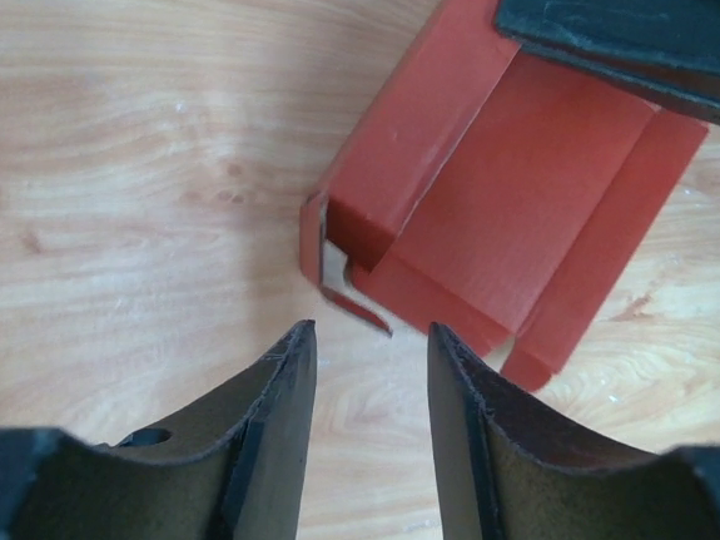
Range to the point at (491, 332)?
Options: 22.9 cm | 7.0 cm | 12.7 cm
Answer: 22.9 cm
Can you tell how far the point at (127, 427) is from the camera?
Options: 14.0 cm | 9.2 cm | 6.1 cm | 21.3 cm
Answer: 21.3 cm
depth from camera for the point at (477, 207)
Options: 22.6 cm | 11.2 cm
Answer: 22.6 cm
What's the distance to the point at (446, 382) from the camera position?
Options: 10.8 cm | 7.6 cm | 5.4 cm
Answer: 10.8 cm
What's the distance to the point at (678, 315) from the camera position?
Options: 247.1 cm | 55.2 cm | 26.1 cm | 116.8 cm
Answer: 26.1 cm
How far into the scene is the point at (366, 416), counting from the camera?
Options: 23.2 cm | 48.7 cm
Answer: 23.2 cm
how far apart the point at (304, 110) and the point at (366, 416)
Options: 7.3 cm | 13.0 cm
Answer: 13.0 cm
